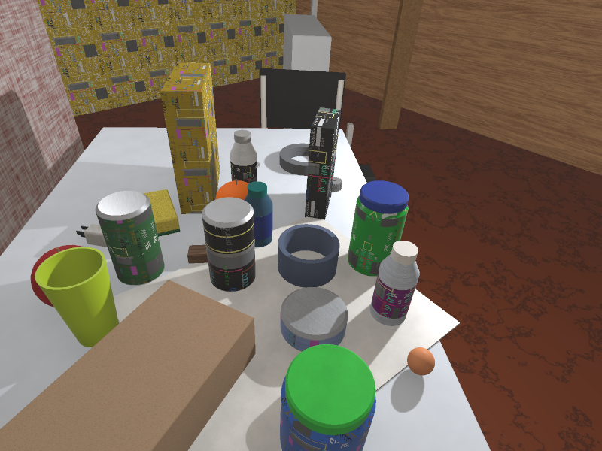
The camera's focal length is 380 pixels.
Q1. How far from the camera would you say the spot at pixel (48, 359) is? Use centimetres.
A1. I'd say 44.5 cm.

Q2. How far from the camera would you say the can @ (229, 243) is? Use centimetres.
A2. I'd say 48.2 cm.

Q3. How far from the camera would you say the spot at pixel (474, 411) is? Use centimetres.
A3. I'd say 139.6 cm.

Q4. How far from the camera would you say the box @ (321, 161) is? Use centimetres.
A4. I'd say 62.5 cm.

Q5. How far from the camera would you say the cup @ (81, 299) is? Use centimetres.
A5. I'd say 40.5 cm.

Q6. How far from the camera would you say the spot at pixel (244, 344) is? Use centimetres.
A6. I'd say 42.0 cm.

